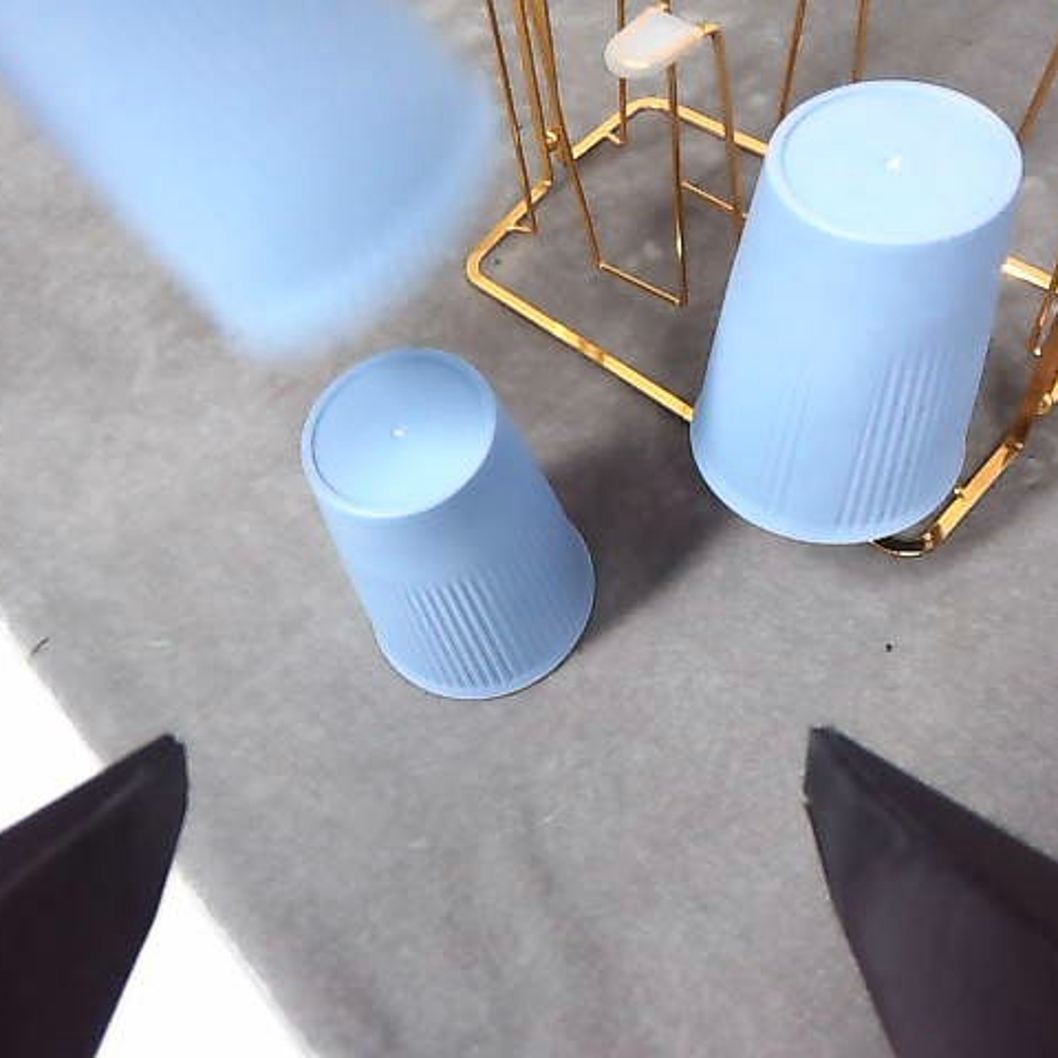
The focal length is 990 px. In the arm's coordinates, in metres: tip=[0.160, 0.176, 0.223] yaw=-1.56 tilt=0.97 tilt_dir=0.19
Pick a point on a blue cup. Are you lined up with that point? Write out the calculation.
Blue cup: at (466, 560)
Going straight down, the gripper lands at: (667, 998)
Offset right in the picture ≈ -0.039 m
Offset up in the picture ≈ 0.101 m
Picture right, in the arm's axes = (cos(yaw), sin(yaw)) = (cos(-1.56), sin(-1.56)) = (0.011, -1.000)
Picture up, in the arm's axes = (-sin(yaw), cos(yaw)) = (1.000, 0.011)
Move = offset right · picture right + offset up · picture up = -0.039 · (0.011, -1.000) + 0.101 · (1.000, 0.011) = (0.101, 0.040) m
Goal = tip + move = (0.160, 0.176) + (0.101, 0.040) = (0.261, 0.216) m
Length of the move = √(0.101² + 0.040²) = 0.109 m
Lined up (within 0.02 m)? 0.109 ≥ 0.02, so no
